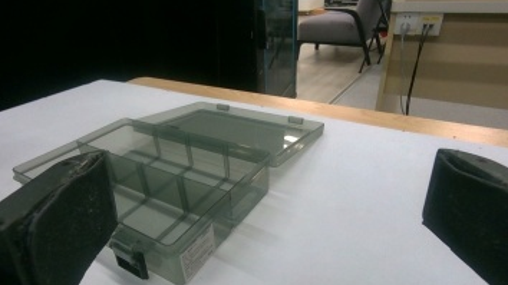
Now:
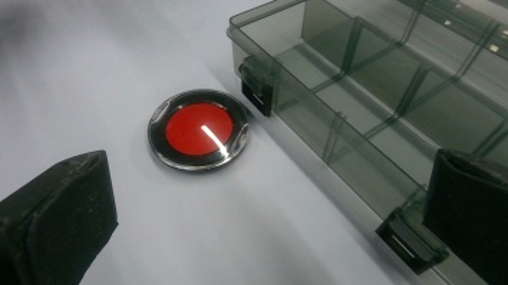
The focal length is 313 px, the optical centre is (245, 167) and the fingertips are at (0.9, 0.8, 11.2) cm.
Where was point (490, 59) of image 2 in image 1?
[196, 149]
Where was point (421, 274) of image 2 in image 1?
[149, 280]
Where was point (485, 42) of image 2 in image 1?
[188, 142]
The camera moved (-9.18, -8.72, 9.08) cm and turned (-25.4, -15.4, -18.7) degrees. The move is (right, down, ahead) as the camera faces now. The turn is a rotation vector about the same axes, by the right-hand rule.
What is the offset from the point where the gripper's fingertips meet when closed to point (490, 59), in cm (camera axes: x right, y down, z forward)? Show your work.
Match in image 1: (196, 149)
Lens distortion: small
Without the rotation = (196, 149) rotated by (25.4, 15.4, 18.7) degrees = (315, -5)
Shift in x = 315 - 490 = -175 px
Pixels from centre = 315 - 245 = 70 px
Depth = (focal length * move right - pixels from centre * move ahead) / shift = (313 * (-9.18) - 70 * 9.08) / (-175) = (-2873.34 - 635.6) / (-175) = -3508.94 / (-175) = 20.1 cm
Right of the camera ~ 15.9 cm
Down from the camera ~ -7.0 cm
Offset = (right, down, depth) - fingertips = (15.9, -7.0, 20.1) - (0.9, 0.8, 11.2) = (15.0, -7.8, 8.9) cm
Between the fingers? no
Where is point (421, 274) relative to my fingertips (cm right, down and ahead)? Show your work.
Match in image 1: (149, 280)
Lens distortion: small
Without the rotation = (149, 280) rotated by (25.4, 15.4, 18.7) degrees = (231, 116)
Shift in x = 231 - 421 = -190 px
Pixels from centre = 231 - 245 = -14 px
Depth = (focal length * move right - pixels from centre * move ahead) / shift = (313 * (-9.18) - (-14) * 9.08) / (-190) = (-2873.34 - (-127.12)) / (-190) = -2746.22 / (-190) = 14.5 cm
Right of the camera = (x - centre x) * depth / focal length = (421 - 245) * 14.5 / 313 = 8.2 cm
Down from the camera = (y - centre y) * depth / focal length = (274 - 167) * 14.5 / 313 = 5.0 cm
Offset = (right, down, depth) - fingertips = (8.2, 5.0, 14.5) - (0.9, 0.8, 11.2) = (7.3, 4.2, 3.3) cm
Between the fingers? no
